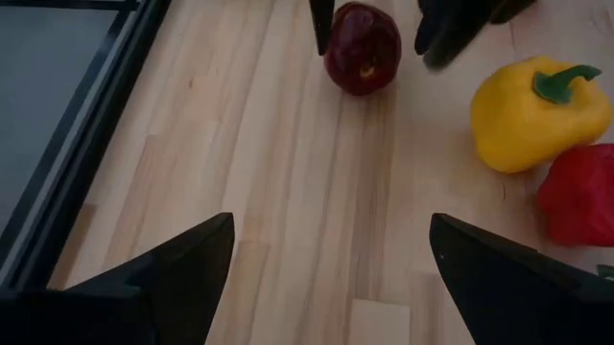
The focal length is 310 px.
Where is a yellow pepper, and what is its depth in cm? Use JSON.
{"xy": [540, 105], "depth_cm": 19.5}
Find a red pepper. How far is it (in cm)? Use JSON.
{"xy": [577, 188], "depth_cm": 18.5}
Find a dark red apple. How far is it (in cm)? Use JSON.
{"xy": [363, 52], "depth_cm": 25.2}
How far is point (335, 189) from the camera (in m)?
0.265
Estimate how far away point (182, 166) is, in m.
0.287
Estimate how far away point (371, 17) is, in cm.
24.8
